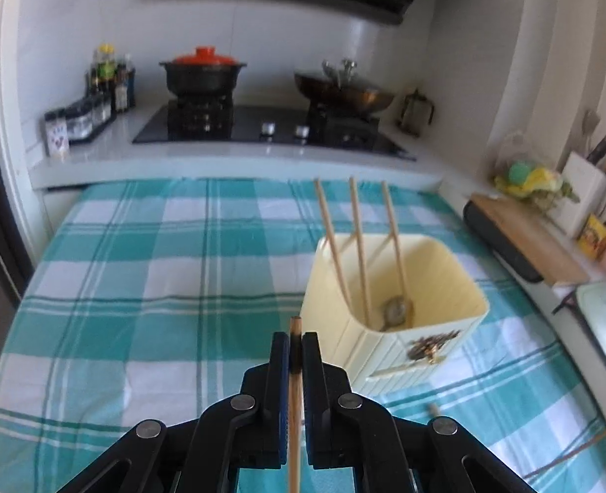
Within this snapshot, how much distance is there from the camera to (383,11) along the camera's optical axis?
839 millimetres

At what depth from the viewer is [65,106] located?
1.943 feet

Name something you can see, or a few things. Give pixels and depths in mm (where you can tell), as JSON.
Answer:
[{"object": "teal checked tablecloth", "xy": [120, 292], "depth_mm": 345}, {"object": "wooden chopstick", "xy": [294, 456]}]

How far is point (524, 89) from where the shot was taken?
2.309 ft

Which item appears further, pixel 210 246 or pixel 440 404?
pixel 210 246

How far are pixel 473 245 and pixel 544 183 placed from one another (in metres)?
0.372

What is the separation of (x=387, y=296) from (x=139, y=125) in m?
0.766

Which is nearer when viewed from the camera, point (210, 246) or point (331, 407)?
point (331, 407)

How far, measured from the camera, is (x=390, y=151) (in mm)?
821

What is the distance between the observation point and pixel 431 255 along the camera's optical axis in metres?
0.339

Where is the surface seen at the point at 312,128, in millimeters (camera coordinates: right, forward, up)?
(30, 841, 340)

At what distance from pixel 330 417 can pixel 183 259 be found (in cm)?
38.9

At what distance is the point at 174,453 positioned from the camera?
0.059 m

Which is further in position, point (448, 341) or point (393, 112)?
point (393, 112)

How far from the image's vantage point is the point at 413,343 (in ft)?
0.767

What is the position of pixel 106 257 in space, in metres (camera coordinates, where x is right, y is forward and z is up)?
(-0.293, 0.387, -0.013)

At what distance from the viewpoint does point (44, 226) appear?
21.34 inches

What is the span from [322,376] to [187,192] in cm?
54.8
